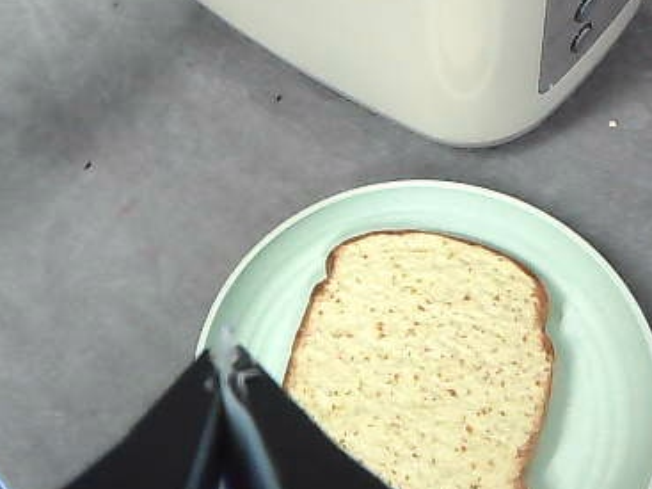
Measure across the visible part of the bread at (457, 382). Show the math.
Actual span ≈ 11.1 cm
Endpoints: (292, 355), (548, 397)
Span in the image = √((548 − 292)² + (397 − 355)²) = 259 px
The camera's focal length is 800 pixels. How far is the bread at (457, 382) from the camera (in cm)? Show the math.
Depth = focal length × actual span / span in the image = 800 × 11.1 / 259 = 34.3 cm
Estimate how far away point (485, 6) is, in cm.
30.7
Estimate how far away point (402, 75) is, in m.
0.371
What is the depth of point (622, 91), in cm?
41.0
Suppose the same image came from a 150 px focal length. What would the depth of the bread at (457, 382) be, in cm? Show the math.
Depth = focal length × actual span / span in the image = 150 × 11.1 / 259 = 6.4 cm
